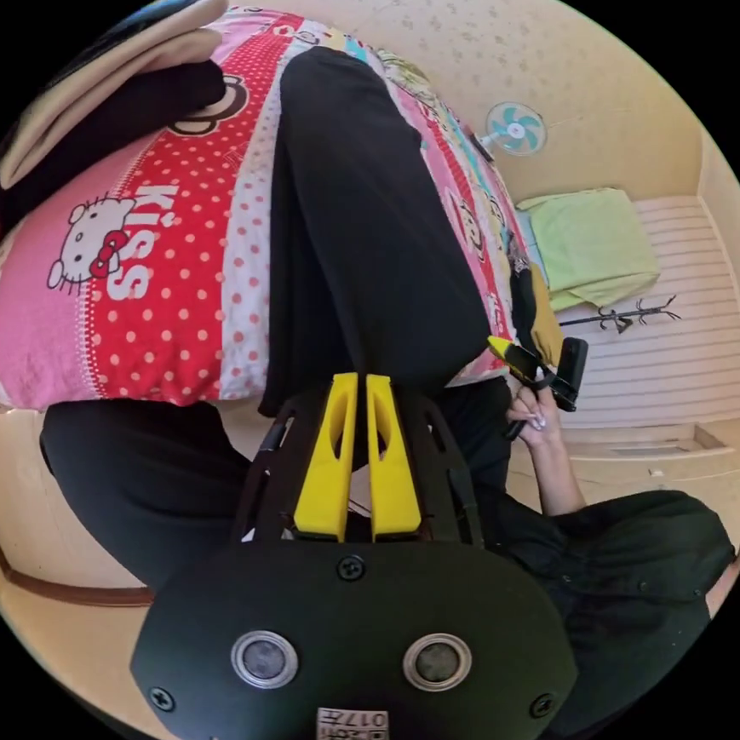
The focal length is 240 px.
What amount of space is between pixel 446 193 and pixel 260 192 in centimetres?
47.9

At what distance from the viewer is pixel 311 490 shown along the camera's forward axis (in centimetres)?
6.7

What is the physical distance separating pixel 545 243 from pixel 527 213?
0.30 meters

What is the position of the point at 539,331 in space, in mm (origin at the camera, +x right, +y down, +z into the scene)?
(496, -117, 602)

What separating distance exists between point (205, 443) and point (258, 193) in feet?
0.80

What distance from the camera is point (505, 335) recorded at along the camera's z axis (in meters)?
0.53

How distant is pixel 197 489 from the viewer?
5.68 inches

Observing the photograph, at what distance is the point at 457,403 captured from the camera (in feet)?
1.72

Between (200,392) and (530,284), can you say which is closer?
(200,392)

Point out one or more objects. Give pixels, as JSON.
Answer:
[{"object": "black long pants", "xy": [367, 220]}, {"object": "fan", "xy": [514, 129]}]

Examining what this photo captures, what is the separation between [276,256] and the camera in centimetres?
17.5

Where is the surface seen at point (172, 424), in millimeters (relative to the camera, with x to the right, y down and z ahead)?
(-174, 46, 165)

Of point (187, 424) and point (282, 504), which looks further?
point (187, 424)

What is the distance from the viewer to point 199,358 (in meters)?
0.15

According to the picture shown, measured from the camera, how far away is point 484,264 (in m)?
0.53

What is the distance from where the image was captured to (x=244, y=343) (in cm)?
17.2

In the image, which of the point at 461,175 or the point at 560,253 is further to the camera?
the point at 560,253

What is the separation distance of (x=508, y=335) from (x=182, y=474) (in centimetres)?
66.0
